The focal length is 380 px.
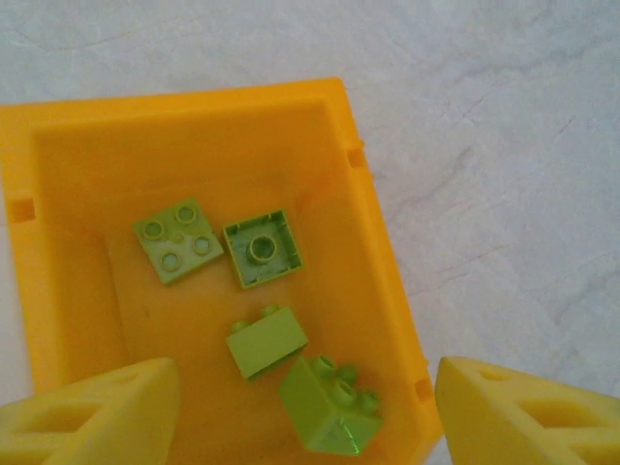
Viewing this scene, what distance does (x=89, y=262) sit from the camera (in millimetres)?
155

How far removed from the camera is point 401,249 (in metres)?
0.230

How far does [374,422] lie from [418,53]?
0.760 ft

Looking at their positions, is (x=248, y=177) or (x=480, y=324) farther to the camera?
(x=480, y=324)

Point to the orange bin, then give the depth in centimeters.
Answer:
[58, 145], 12.6 centimeters

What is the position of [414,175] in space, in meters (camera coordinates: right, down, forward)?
(0.070, -0.037, 0.241)

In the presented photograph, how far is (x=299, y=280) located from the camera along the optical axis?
8.12 inches

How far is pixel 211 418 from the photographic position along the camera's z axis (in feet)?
0.606

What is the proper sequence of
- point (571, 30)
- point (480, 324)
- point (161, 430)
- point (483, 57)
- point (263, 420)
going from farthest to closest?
point (571, 30) → point (483, 57) → point (480, 324) → point (263, 420) → point (161, 430)

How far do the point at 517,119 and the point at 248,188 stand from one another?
0.204 metres

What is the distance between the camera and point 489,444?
2.70 inches

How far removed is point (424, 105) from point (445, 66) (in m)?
0.037

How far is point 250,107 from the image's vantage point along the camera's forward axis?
140mm

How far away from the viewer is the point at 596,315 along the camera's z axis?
10.16 inches

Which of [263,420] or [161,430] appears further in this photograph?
[263,420]

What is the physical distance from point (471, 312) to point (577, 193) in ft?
0.422

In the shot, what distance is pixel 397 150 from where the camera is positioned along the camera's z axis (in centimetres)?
24.1

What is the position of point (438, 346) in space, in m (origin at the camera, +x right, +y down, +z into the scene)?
(0.080, 0.067, 0.225)
